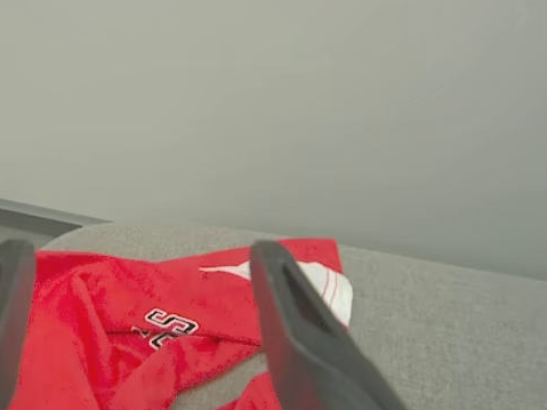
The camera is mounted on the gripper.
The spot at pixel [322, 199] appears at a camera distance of 0.678m.
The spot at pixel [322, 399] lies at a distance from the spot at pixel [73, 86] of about 0.655m.
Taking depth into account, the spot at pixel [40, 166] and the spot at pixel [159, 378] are 0.600m apart.
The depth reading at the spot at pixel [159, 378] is 0.255m.
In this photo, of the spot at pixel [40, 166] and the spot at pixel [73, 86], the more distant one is the spot at pixel [40, 166].
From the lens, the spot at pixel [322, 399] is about 0.075m away.
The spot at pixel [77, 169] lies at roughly 0.749m from the camera.
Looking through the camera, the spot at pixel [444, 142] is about 0.604m away.
